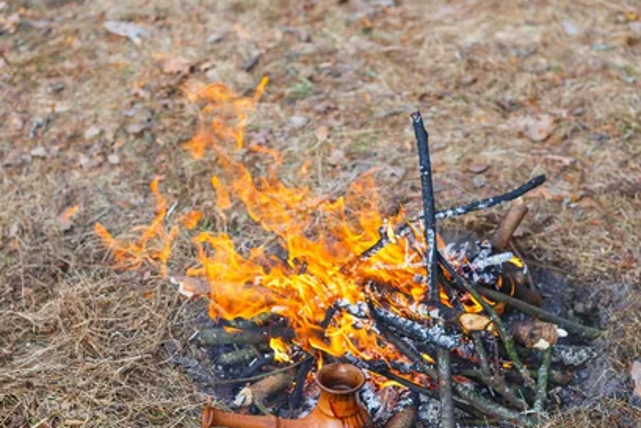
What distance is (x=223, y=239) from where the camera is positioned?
4.67m

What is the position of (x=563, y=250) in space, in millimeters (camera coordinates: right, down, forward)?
(1515, 225, 4514)

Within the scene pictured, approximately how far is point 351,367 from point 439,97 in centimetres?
296

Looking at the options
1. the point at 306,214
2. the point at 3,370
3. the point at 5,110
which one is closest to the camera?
the point at 3,370

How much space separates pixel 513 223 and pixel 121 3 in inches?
169

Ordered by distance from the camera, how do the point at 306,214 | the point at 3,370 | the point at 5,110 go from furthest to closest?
1. the point at 5,110
2. the point at 306,214
3. the point at 3,370

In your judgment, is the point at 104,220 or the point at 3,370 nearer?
the point at 3,370

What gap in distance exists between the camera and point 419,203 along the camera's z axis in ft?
15.7

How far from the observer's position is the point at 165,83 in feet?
19.3

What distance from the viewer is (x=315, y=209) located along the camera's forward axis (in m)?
4.82

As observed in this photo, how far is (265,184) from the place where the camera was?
509 cm

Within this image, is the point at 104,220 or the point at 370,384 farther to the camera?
the point at 104,220

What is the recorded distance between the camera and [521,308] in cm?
396

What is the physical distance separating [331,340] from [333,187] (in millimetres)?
1430

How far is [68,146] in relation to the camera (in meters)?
5.44

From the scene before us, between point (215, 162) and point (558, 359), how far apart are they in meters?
2.73

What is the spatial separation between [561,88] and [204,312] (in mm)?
3466

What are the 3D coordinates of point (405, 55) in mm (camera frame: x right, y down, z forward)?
(731, -1369, 6234)

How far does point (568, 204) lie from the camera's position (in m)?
4.83

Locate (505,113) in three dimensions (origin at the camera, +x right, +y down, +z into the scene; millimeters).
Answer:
(1443, -783, 5641)

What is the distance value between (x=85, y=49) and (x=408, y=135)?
2943 mm

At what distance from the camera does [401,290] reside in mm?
3901
